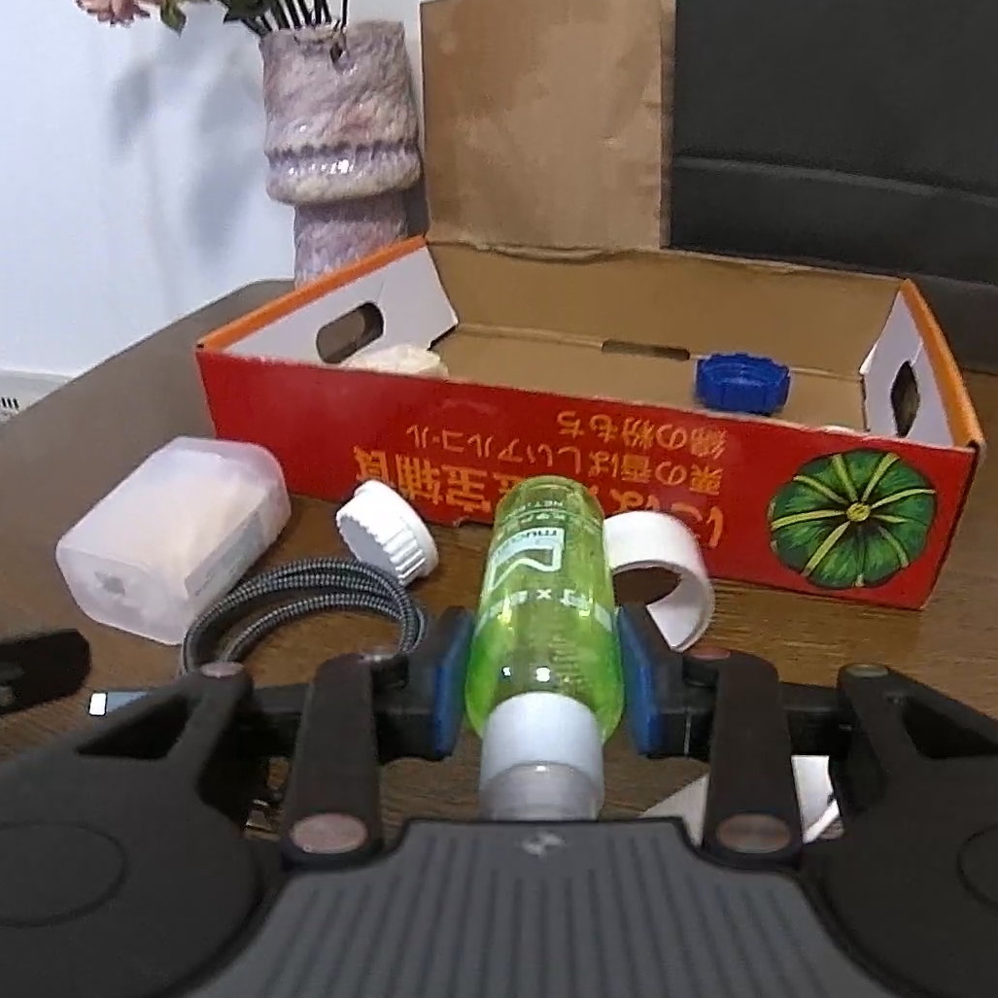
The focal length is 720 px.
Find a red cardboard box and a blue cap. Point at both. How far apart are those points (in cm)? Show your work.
Red cardboard box: at (572, 357), depth ~ 46.5 cm
Blue cap: at (729, 383), depth ~ 37.6 cm
Offset across the image ~ 8.4 cm
Depth offset = 46.5 - 37.6 = 8.9 cm
Straight-line distance = sqrt(offset across the image**2 + depth offset**2) = sqrt(8.4**2 + 8.9**2) = 12.2 cm
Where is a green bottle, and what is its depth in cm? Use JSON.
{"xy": [545, 685], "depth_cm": 11.2}
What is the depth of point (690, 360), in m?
0.459
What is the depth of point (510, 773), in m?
0.097
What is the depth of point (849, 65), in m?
0.392
